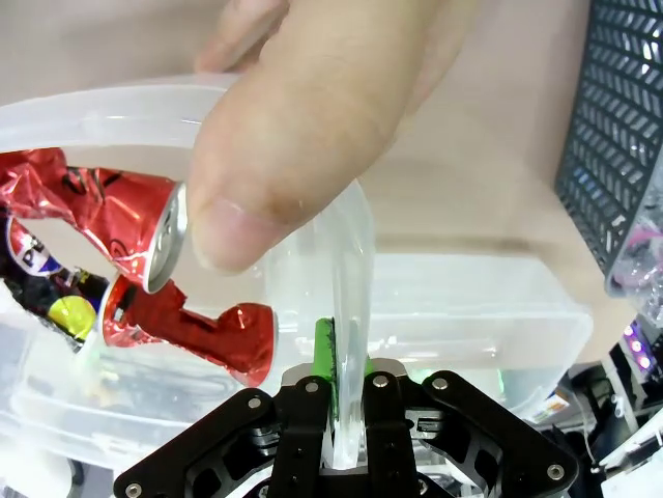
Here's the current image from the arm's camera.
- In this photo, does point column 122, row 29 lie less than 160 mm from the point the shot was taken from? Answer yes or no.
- No.
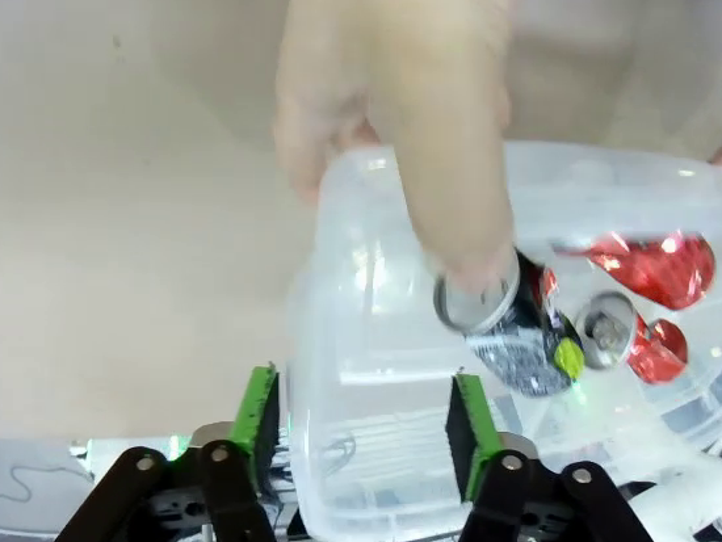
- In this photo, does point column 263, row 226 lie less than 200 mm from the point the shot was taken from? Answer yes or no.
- No.
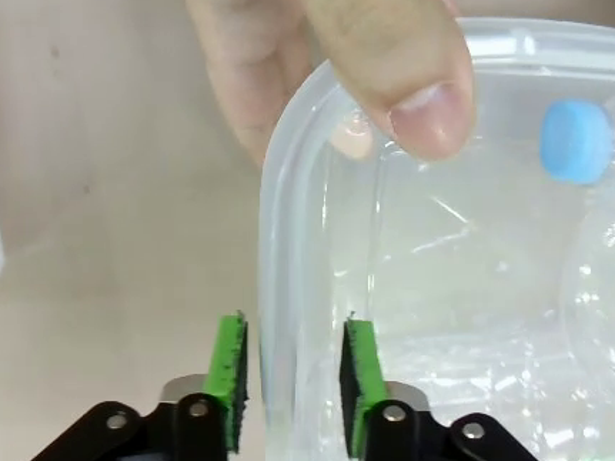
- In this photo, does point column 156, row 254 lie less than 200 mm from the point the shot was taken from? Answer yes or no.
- No.
